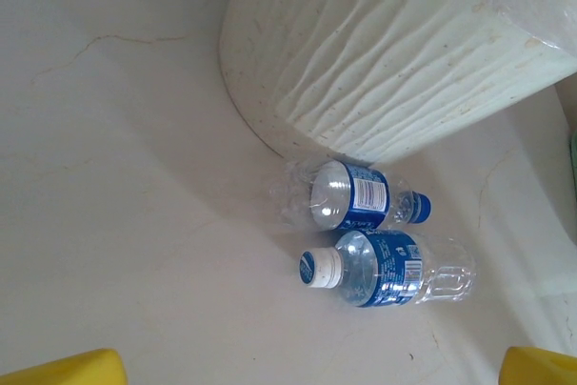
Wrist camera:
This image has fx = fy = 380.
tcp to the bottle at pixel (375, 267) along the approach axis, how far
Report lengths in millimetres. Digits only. 169
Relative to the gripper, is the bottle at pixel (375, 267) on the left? No
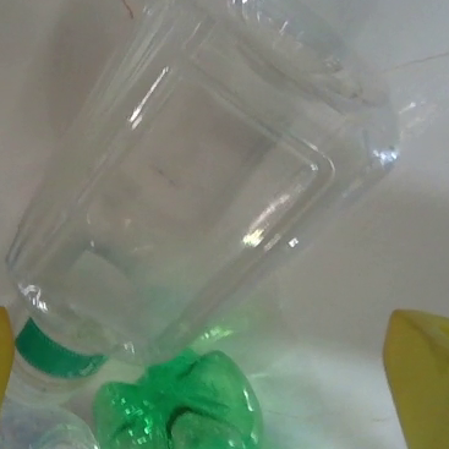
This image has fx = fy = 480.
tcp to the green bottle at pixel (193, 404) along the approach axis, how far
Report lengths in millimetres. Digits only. 39
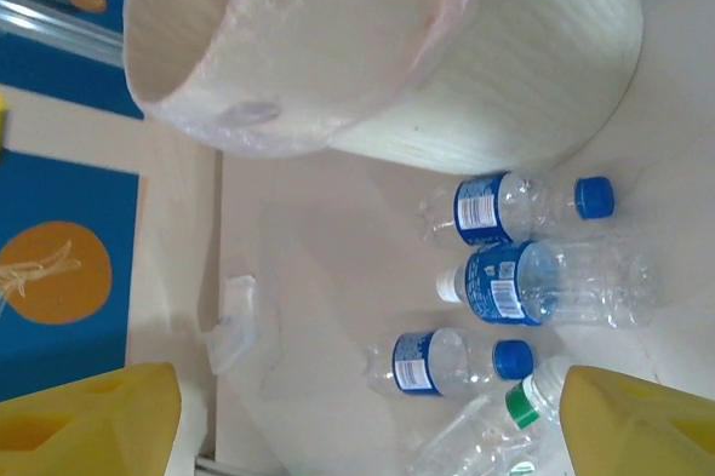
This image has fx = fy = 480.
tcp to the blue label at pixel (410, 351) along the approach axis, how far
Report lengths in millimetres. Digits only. 243
